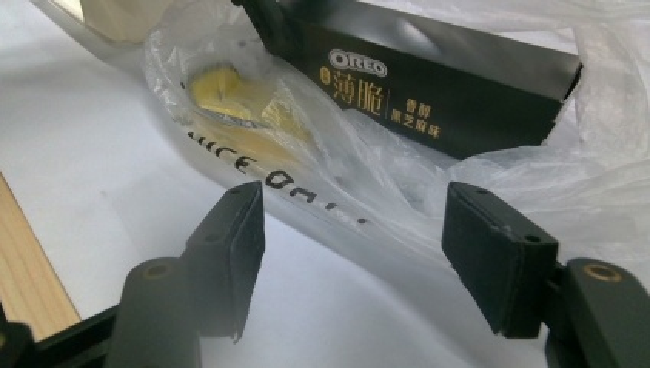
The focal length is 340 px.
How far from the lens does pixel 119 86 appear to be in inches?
10.82

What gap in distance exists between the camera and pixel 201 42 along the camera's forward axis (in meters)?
0.236

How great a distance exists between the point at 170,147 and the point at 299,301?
14.0cm

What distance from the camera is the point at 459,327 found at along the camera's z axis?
13.7 cm

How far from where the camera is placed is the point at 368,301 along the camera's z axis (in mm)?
146

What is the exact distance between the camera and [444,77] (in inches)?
6.74

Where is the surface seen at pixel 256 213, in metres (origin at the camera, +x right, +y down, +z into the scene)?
(-0.019, 0.008, 0.090)

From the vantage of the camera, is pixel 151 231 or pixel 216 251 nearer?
pixel 216 251

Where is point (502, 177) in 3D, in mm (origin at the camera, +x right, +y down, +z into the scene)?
(91, -3, 170)

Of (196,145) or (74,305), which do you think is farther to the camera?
(196,145)

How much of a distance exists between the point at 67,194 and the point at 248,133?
4.45 inches

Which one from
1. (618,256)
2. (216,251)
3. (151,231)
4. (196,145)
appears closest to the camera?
(216,251)

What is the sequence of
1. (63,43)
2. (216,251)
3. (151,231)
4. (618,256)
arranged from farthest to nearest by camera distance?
(63,43)
(151,231)
(618,256)
(216,251)

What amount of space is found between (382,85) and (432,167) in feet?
0.182

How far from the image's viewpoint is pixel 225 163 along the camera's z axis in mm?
208

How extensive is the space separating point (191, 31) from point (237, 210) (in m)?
0.207

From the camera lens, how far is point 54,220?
0.183 m

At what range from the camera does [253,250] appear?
0.087 metres

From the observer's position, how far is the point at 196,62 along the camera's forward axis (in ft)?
0.760

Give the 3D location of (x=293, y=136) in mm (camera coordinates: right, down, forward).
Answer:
(-20, -29, 206)

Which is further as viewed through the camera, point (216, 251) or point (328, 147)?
point (328, 147)

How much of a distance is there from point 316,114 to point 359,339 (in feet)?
0.441

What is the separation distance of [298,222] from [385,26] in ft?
0.393
